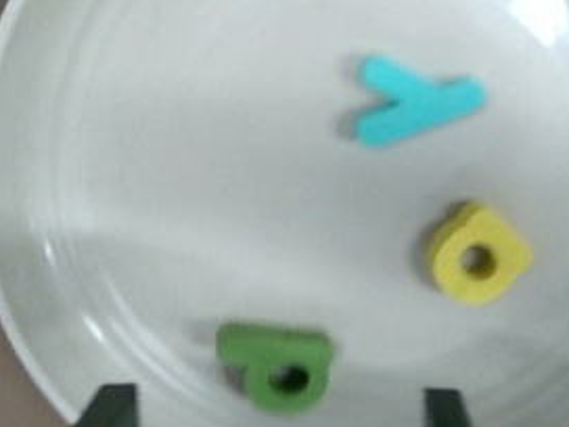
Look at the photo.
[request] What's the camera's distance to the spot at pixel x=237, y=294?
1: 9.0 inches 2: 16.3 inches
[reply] 1
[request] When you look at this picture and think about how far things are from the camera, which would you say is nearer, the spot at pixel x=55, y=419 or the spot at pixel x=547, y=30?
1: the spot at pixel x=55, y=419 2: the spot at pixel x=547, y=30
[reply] 2
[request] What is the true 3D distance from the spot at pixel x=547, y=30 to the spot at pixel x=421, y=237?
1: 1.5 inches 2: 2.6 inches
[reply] 2
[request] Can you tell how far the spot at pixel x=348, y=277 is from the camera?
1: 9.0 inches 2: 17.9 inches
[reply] 1
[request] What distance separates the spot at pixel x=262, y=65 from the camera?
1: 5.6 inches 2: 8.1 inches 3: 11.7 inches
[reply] 2
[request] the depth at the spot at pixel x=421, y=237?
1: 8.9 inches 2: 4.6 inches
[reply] 1
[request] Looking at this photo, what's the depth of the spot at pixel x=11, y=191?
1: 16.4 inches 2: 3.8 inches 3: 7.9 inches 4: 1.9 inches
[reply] 3
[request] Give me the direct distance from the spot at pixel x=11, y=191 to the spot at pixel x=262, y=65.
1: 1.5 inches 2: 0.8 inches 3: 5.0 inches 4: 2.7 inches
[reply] 4
